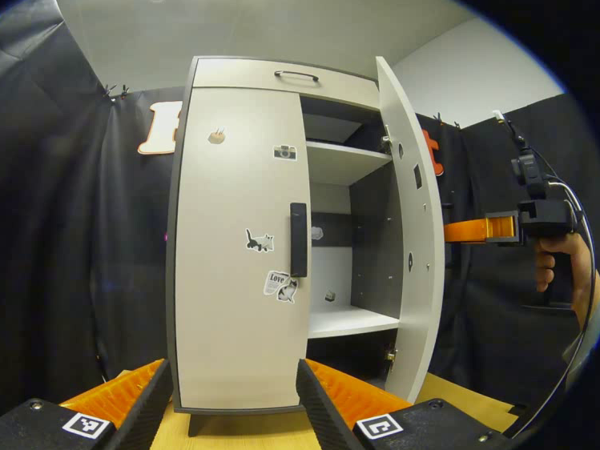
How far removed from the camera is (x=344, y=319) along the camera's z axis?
23.63 inches

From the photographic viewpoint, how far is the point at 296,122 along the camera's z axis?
50.1cm

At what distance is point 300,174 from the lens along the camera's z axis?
0.472 metres

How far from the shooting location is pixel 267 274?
0.417 m

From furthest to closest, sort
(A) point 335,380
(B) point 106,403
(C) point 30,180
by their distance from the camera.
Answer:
(C) point 30,180 → (A) point 335,380 → (B) point 106,403

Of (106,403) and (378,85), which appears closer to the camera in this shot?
(106,403)

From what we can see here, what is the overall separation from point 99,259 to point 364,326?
0.832 meters

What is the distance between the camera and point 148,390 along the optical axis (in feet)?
0.262

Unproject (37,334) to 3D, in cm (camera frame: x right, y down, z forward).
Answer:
(-61.9, 29.4, 31.2)

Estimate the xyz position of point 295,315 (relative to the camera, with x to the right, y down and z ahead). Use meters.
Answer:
(-0.002, 0.174, 0.417)

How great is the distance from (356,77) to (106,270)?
103.5cm

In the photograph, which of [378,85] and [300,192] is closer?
[300,192]

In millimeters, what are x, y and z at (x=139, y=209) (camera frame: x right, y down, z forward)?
(-516, -71, 719)

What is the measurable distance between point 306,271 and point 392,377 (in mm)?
391

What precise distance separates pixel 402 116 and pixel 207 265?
537mm

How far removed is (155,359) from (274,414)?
490mm

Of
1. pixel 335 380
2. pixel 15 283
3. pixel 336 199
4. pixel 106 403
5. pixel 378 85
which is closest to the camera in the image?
pixel 106 403

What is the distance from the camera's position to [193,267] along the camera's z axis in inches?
15.22

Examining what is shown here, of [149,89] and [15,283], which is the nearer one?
[15,283]

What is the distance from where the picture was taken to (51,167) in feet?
1.383

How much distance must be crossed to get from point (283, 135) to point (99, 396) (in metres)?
0.513

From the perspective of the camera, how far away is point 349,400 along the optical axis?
0.091 m

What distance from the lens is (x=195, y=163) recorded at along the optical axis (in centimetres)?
42.3
